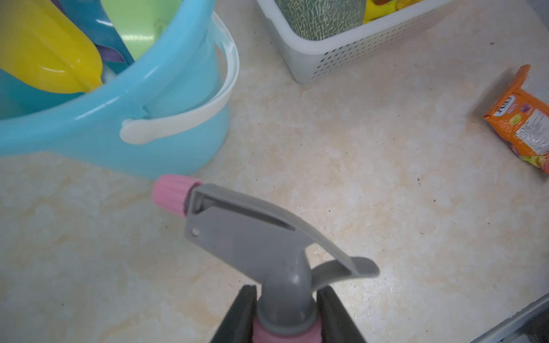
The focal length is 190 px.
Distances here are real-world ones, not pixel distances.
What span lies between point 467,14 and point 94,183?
0.68m

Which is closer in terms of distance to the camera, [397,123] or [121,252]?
[121,252]

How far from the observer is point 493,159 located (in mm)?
301

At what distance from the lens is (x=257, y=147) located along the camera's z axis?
28.0cm

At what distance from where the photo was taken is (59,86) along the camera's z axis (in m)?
0.17

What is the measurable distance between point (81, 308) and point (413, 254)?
0.43 meters

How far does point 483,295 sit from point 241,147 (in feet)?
1.26

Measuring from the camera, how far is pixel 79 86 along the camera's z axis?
0.566 ft

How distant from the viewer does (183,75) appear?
0.13 m

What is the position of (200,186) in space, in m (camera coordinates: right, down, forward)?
(-0.033, 0.003, 0.079)

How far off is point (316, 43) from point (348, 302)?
29.1cm

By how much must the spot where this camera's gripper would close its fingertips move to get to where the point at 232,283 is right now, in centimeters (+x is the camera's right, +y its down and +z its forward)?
(-5.9, 7.3, 14.7)

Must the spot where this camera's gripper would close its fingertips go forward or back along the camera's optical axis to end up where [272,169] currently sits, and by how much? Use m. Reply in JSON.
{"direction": "forward", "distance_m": 0.180}

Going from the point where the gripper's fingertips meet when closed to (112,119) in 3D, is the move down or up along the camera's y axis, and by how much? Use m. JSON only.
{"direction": "up", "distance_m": 0.080}

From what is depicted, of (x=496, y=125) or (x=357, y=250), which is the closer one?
(x=357, y=250)

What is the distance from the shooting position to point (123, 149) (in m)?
0.14

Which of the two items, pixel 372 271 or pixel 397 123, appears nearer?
pixel 372 271

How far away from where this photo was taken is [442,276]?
261 mm

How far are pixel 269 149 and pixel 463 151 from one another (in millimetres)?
303

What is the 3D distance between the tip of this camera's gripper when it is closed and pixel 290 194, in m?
0.18

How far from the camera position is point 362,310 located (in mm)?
246

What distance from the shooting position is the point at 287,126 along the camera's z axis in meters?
0.29

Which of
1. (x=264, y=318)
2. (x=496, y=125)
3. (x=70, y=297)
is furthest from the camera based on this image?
(x=496, y=125)

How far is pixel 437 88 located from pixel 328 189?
0.25 meters

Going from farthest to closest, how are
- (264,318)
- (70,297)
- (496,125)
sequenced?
(496,125)
(70,297)
(264,318)

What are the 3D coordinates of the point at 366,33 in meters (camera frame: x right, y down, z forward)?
(0.096, -0.150, 0.212)

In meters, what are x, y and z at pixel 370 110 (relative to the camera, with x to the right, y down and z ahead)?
(0.145, -0.102, 0.304)
